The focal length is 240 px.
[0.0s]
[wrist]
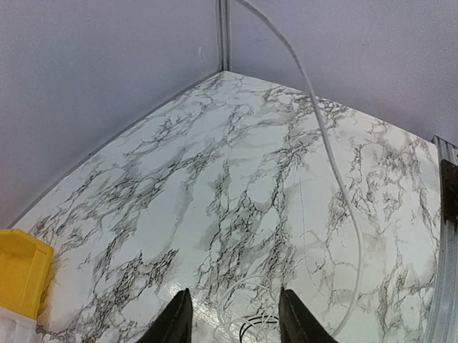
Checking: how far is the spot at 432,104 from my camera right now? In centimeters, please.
About 48.5 centimeters

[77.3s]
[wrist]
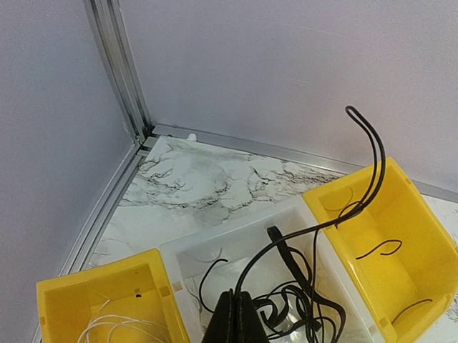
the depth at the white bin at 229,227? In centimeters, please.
About 18.1 centimeters

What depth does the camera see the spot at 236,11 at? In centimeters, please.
About 21.2 centimeters

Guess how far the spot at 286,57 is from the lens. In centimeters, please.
About 23.9 centimeters

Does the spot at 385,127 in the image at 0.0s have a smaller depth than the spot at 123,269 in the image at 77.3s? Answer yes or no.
No

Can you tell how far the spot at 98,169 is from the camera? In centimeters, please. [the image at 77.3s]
About 32.5 centimeters

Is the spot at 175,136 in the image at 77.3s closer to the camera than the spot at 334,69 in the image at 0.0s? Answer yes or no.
Yes

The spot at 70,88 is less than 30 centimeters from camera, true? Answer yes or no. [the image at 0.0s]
No

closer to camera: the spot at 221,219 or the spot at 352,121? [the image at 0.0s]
The spot at 221,219

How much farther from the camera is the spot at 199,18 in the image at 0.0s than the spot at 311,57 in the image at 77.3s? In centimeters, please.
38.2 centimeters

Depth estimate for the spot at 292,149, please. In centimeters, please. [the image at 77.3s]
About 34.1 centimeters

